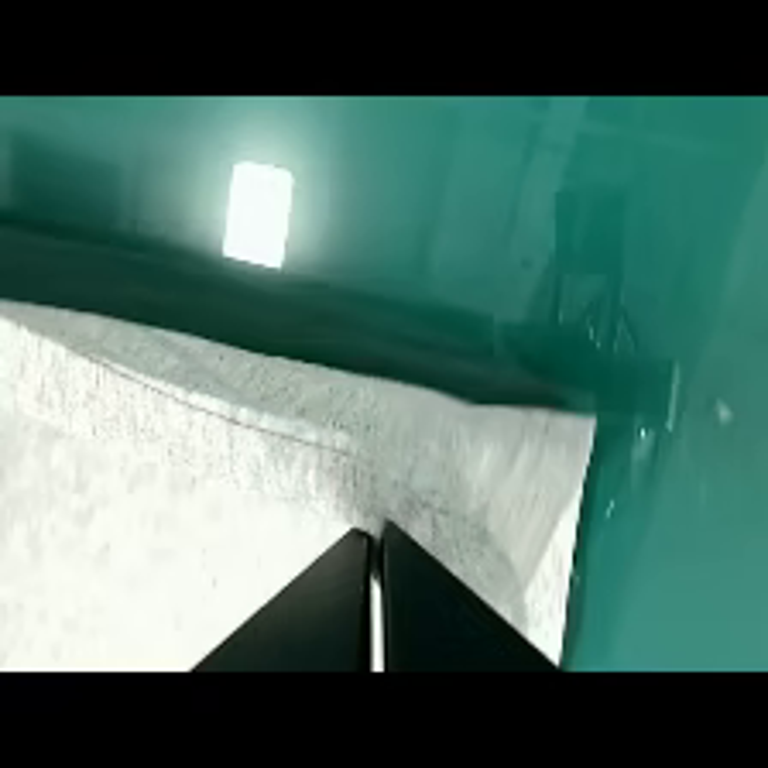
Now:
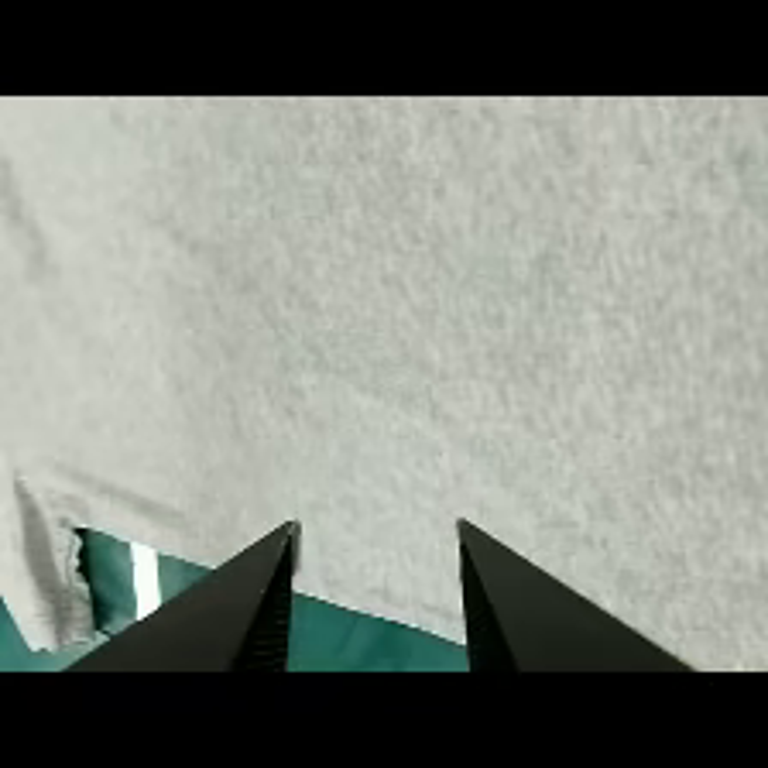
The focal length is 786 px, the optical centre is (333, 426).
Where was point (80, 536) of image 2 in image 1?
out of view
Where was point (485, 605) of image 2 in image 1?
on the gripper
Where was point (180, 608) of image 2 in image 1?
on the gripper
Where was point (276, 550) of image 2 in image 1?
on the gripper
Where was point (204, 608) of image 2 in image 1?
on the gripper
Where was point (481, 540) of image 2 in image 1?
on the gripper
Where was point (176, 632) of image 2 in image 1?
on the gripper
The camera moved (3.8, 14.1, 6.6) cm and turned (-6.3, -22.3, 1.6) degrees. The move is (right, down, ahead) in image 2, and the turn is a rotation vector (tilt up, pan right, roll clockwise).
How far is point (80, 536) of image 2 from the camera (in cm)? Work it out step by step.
Match in image 1: out of view, so can't triangulate
Depth by eye ≈ 51.2 cm
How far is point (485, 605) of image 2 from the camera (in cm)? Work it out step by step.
Match in image 1: it moves with the camera, so can't triangulate
Depth by eye ≈ 15.0 cm
